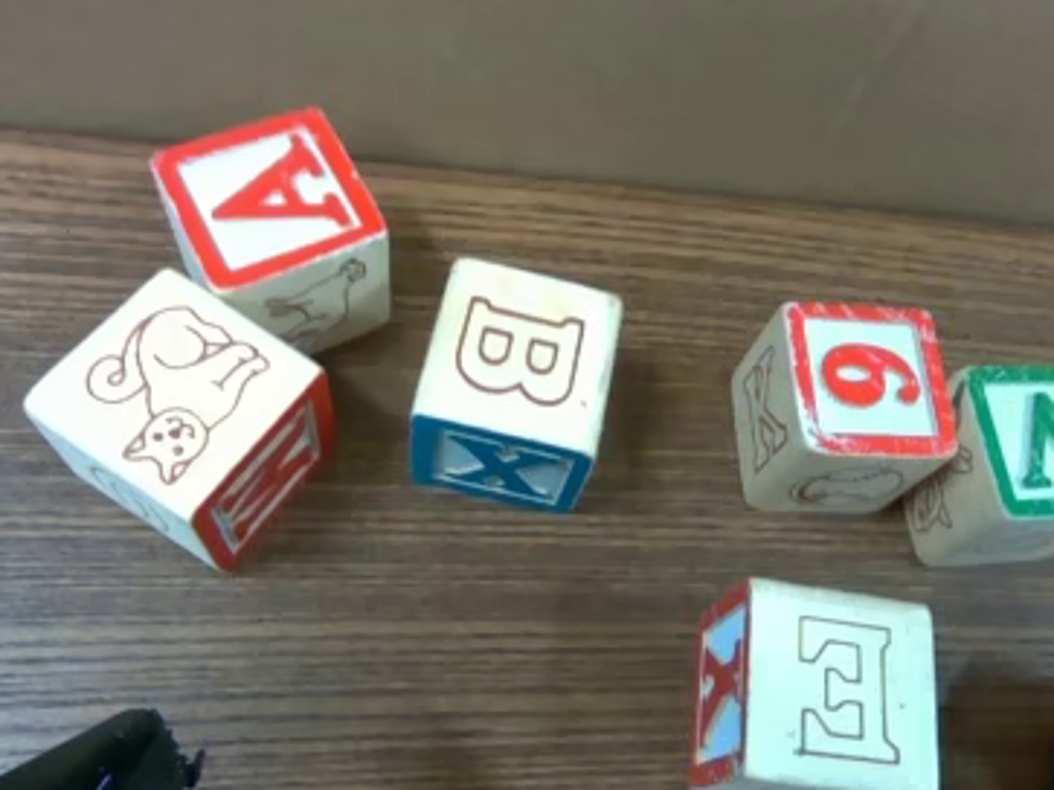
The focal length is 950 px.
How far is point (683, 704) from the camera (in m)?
0.167
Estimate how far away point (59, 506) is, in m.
0.157
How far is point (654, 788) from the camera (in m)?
0.160
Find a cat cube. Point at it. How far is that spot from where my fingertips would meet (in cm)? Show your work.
Where the fingertips would meet: at (625, 760), depth ≈ 9.5 cm
Cat cube: at (178, 416), depth ≈ 13.8 cm
Ahead = object depth − fingertip depth = 13.8 − 9.5 = 4.3 cm
Right of the fingertips ≈ -6.6 cm
Down from the fingertips ≈ -3.5 cm
Straight-line distance = √(ahead² + right² + down²) = √(4.3² + (-6.6)² + (-3.5)²) = 8.6 cm
